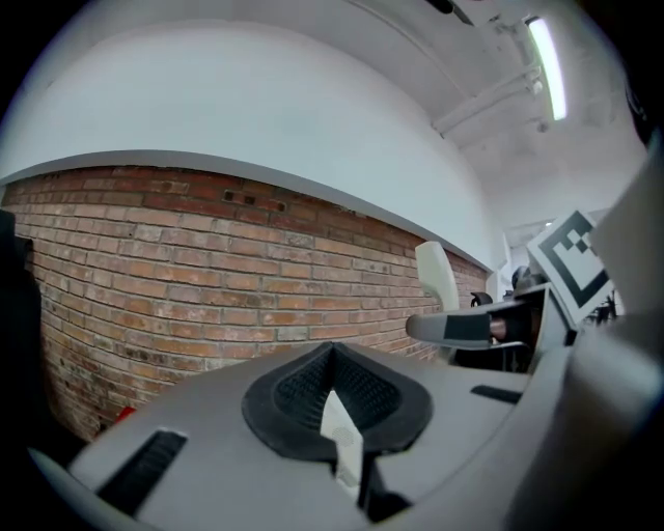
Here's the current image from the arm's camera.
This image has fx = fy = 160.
Estimate the camera's range to the surface at <315, 162>. Give it in millimetres. 484
Estimate the camera's range to the surface at <327, 183>. Give it in millimetres. 498
Estimate the camera's range to the surface at <223, 204>. Give it in millimetres. 464
